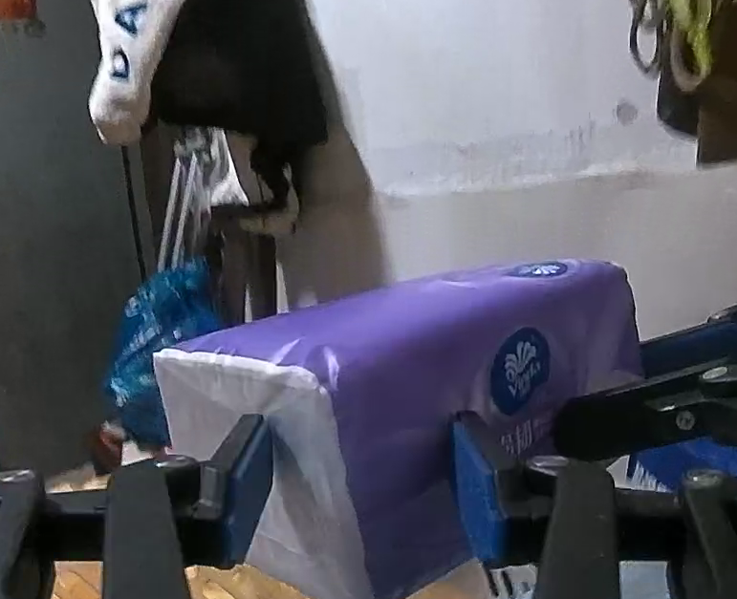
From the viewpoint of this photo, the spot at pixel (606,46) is 83.3 cm away.
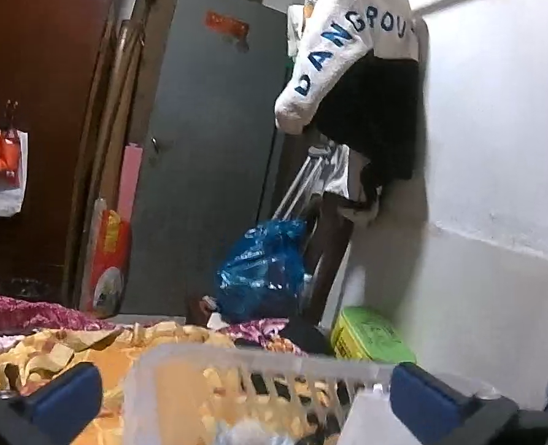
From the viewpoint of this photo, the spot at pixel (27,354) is 87.3 cm away.
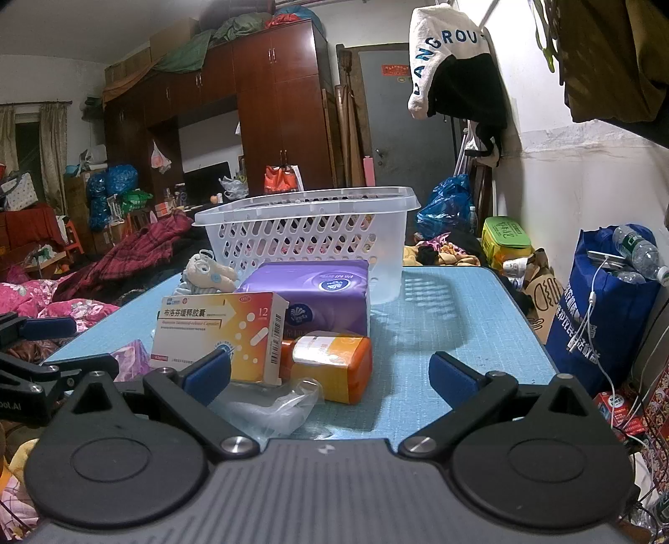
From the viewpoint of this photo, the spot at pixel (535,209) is 99.0 cm away.
